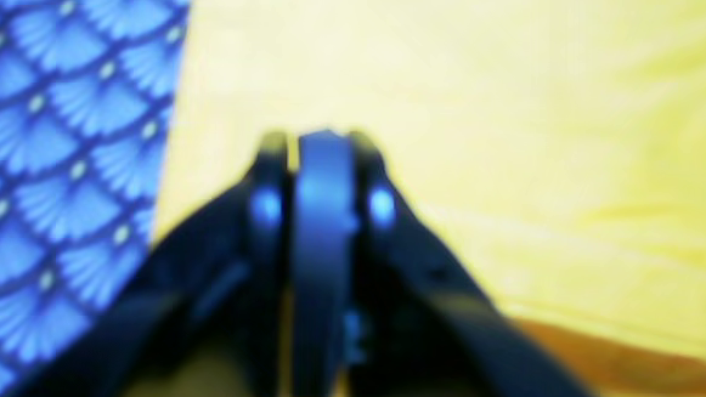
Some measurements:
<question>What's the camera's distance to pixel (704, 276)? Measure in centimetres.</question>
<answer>24.8cm</answer>
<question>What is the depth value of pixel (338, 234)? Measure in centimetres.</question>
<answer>9.6cm</answer>
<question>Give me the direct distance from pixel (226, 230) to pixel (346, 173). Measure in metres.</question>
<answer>0.020m</answer>
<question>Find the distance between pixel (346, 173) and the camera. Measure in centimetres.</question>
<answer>9.9cm</answer>
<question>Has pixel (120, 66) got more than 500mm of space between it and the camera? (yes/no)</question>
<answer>no</answer>
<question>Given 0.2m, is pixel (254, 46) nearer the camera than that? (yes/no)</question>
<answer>no</answer>
